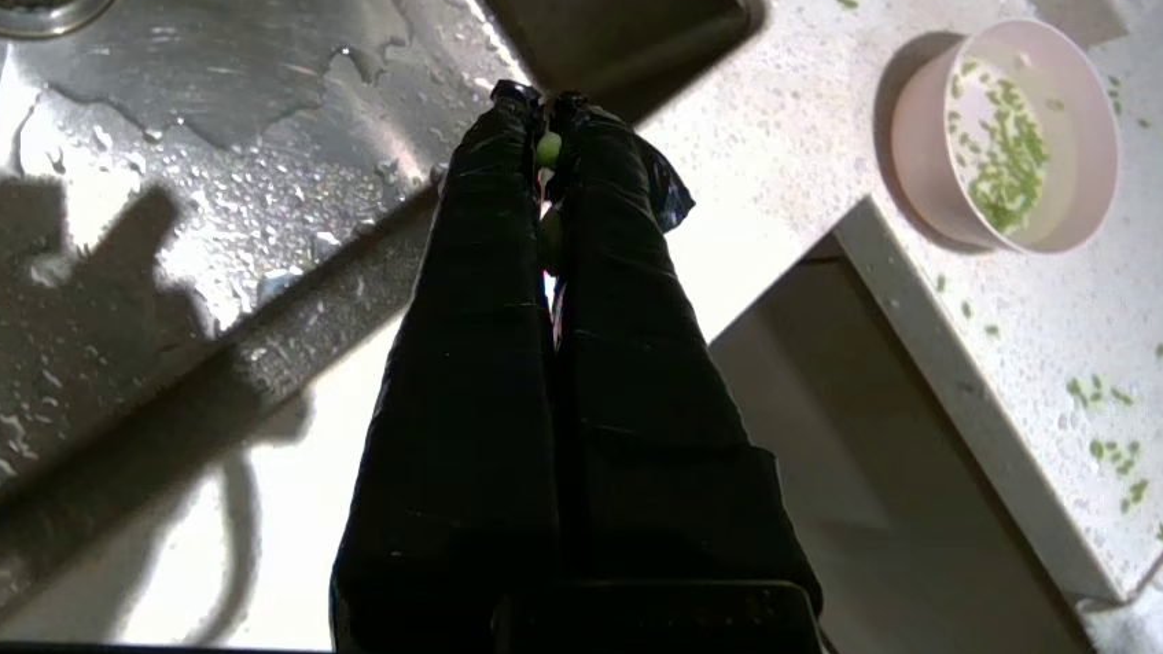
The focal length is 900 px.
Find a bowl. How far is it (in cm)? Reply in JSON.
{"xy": [1007, 133], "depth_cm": 47.9}
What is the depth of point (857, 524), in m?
0.677
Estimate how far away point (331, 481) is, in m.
0.343
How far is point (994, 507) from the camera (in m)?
0.536
